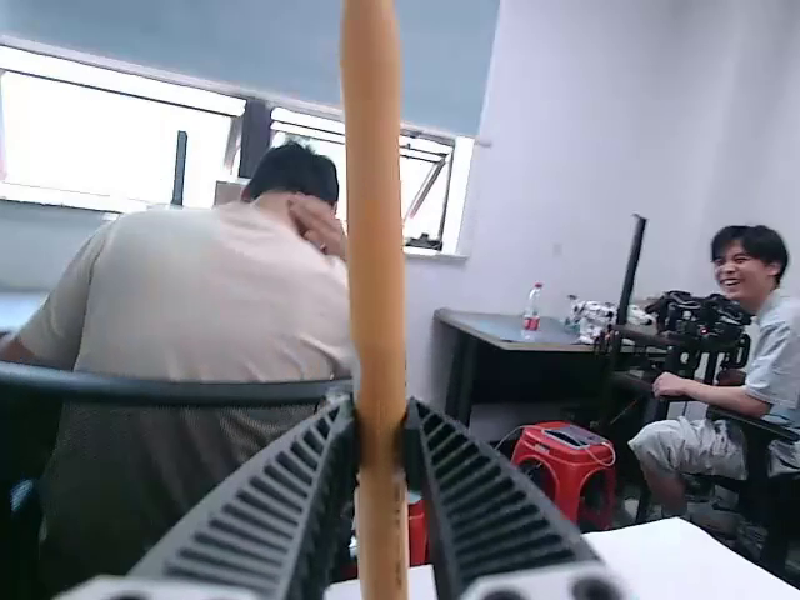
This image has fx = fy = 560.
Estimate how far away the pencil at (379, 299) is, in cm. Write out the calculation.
True size ≈ 1.1 cm
Edge pixels: (348, 300), (403, 299)
Size in pixels = √((403 - 348)² + (300 - 299)²) = 55 px
Distance from the camera = focal length × true size / size in pixels = 560 × 1.1 / 55 = 11.2 cm
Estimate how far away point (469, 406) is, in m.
2.679
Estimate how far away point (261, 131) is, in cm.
221.3
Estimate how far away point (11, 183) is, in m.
1.978
